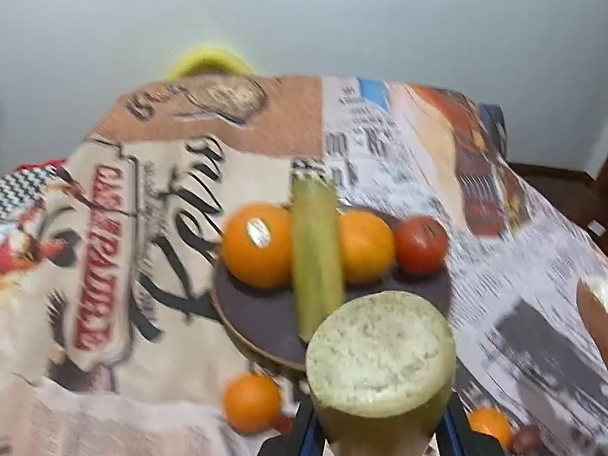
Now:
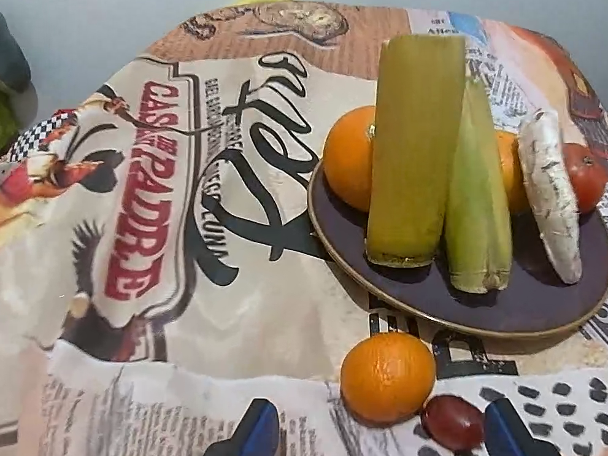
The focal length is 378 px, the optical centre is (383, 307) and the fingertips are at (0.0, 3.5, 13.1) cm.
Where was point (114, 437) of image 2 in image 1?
[84, 442]
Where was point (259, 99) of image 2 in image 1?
[182, 187]
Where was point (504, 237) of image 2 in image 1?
[332, 305]
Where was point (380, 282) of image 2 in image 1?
[256, 338]
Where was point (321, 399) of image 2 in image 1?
[213, 418]
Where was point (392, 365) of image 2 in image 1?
[251, 394]
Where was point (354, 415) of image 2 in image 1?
[233, 428]
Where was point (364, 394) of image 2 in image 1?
[235, 413]
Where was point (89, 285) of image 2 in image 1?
[62, 339]
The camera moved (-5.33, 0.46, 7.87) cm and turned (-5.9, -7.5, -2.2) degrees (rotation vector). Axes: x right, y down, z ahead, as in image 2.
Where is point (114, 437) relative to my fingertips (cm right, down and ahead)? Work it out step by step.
Same point in image 1: (84, 442)
Lens distortion: too large to triangulate
Depth ≈ 11.7 cm
Right of the camera ≈ -10.8 cm
Down from the camera ≈ 5.2 cm
From the fingertips = (right, down, depth) − fingertips = (-10.8, 5.2, 11.7) − (0.0, 3.5, 13.1) = (-10.8, 1.7, -1.4) cm
Between the fingers? no
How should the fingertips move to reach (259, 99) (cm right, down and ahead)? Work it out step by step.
Same point in image 1: (182, 187)
Lens distortion: too large to triangulate
Depth ≈ 25.8 cm
Right of the camera ≈ -9.9 cm
Down from the camera ≈ -16.7 cm
From the fingertips = (right, down, depth) − fingertips = (-9.9, -16.7, 25.8) − (0.0, 3.5, 13.1) = (-9.9, -20.2, 12.7) cm
Between the fingers? no
